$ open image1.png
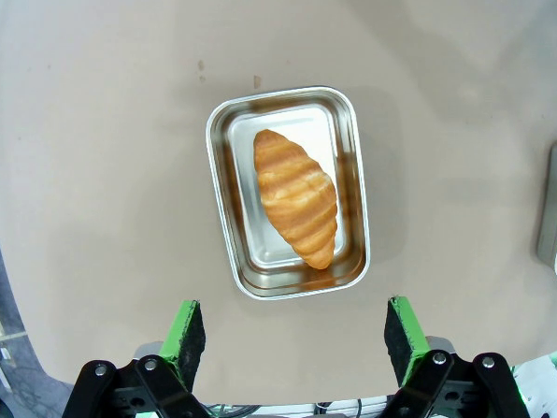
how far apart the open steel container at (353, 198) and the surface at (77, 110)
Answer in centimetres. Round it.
31
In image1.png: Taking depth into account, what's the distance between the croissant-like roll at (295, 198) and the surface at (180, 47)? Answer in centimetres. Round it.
19
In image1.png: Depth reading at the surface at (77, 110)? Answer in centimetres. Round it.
32
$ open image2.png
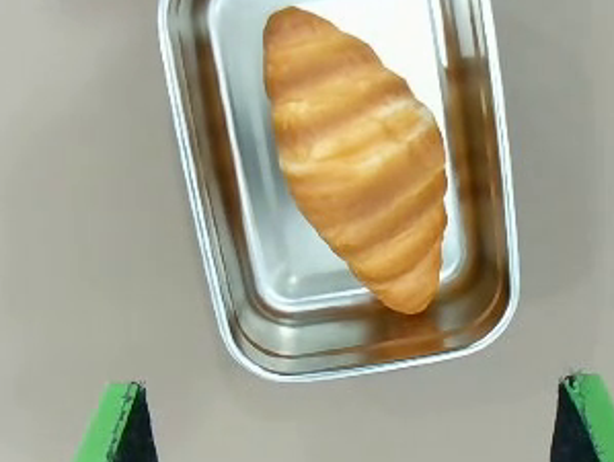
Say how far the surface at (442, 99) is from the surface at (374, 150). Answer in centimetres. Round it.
6
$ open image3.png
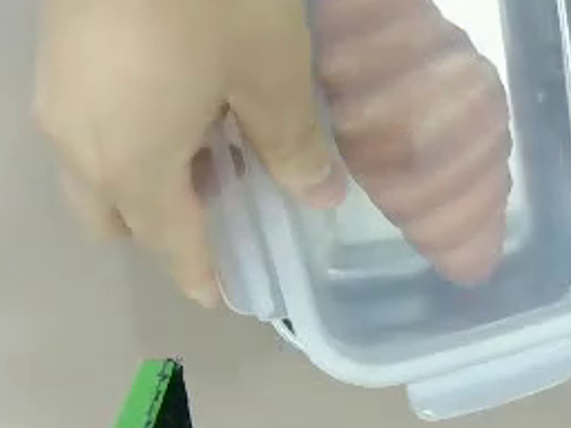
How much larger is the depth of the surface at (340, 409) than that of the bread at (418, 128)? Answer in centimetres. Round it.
12
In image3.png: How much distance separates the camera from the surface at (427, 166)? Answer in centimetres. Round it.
27
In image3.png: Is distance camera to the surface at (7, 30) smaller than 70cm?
Yes.
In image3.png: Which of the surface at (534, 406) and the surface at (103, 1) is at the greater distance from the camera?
surface at (534, 406)
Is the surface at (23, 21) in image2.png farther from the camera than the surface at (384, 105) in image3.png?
Yes.
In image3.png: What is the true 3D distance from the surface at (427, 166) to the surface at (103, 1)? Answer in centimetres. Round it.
14
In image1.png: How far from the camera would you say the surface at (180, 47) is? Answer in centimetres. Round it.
30
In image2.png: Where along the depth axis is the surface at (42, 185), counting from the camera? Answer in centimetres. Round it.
35
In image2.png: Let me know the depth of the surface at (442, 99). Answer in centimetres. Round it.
33
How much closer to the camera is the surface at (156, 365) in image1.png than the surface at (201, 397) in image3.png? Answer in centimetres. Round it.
30
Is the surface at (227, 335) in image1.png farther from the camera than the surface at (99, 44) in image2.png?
Yes.
